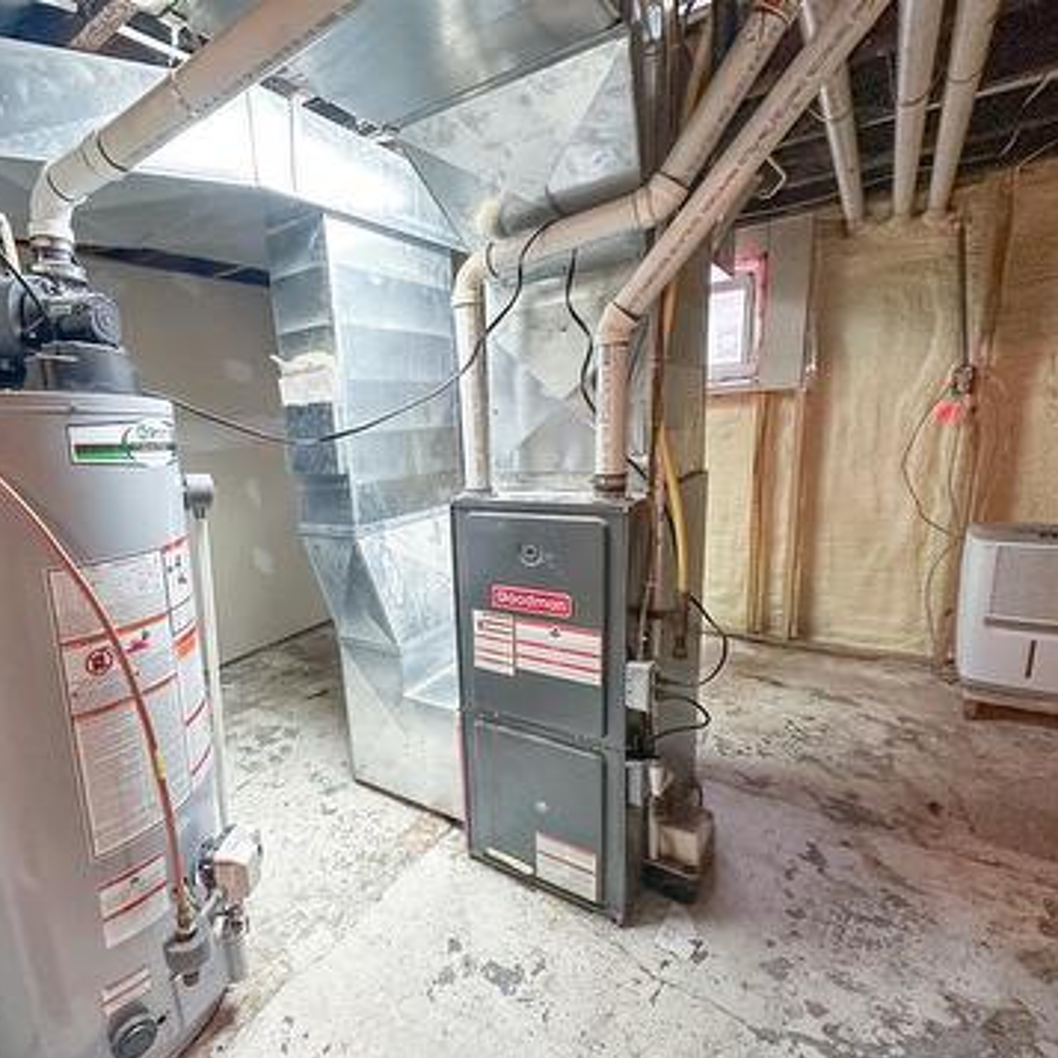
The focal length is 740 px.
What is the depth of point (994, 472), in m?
2.363
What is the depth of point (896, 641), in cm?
263.0
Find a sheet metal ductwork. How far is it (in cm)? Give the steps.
Location: (377, 481)
Edges: (342, 220), (413, 801)
Size in pixels = sqrt((413 - 342)^2 + (801 - 220)^2) = 585 px
Physical size: about 145.0 cm
Distance = focal length * physical size / size in pixels = 740 * 145.0 / 585 = 183.4 cm
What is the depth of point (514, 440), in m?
1.580
